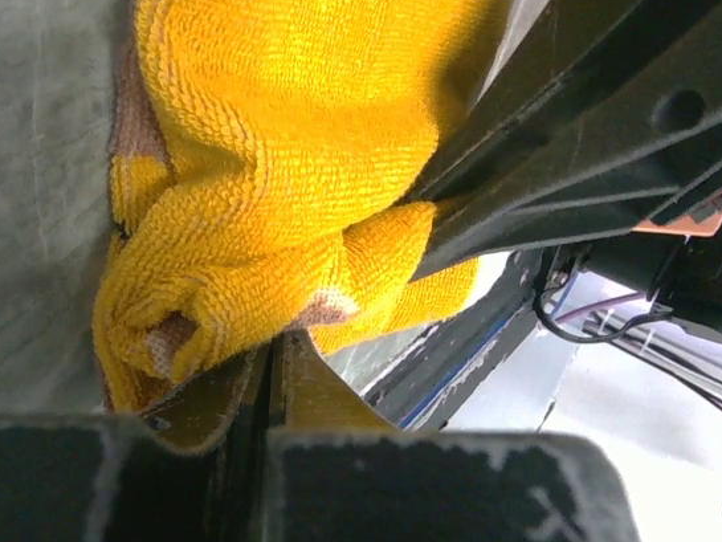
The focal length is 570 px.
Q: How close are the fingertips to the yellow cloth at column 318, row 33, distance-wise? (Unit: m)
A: about 0.070 m
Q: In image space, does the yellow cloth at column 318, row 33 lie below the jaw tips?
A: no
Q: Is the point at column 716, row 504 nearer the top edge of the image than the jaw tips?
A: no
